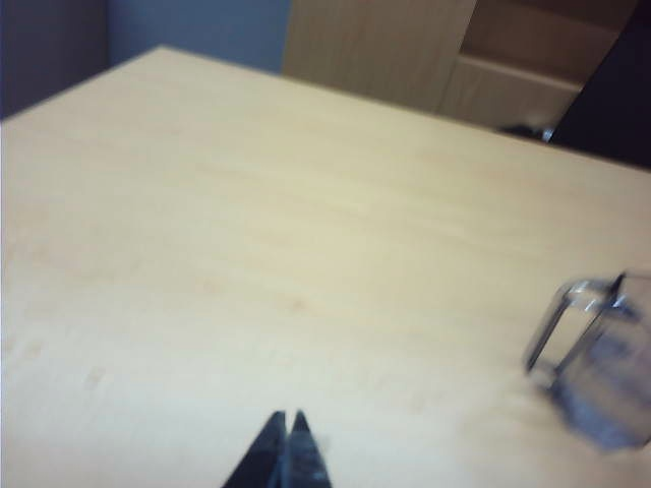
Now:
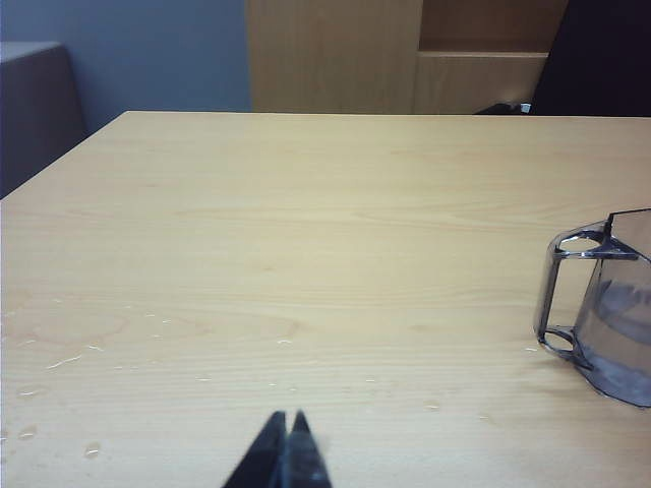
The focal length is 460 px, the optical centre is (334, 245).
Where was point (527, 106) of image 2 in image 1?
[548, 134]
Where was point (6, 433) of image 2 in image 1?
[8, 347]
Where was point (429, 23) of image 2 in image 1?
[473, 28]
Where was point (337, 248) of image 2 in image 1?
[348, 237]
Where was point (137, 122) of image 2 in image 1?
[170, 61]
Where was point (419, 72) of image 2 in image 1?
[453, 75]
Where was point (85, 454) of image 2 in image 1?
[85, 384]
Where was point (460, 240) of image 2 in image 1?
[465, 256]
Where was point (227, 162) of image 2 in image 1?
[253, 124]
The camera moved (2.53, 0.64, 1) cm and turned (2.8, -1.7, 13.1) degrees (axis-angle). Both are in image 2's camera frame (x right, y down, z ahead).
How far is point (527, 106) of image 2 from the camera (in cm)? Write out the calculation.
Same point in image 1: (548, 134)
Lens distortion: small
Corrected for the turn = (548, 134) rotated by (-2.8, 1.7, -13.1) degrees = (533, 109)
Shift in x = 533 - 527 = 6 px, too small to triangulate
Depth ≈ 147.4 cm
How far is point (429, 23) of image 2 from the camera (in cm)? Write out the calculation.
Same point in image 1: (473, 28)
Lens distortion: small
Corrected for the turn = (473, 28) rotated by (-2.8, 1.7, -13.1) degrees = (435, 26)
Shift in x = 435 - 429 = 6 px, too small to triangulate
Depth ≈ 165.8 cm
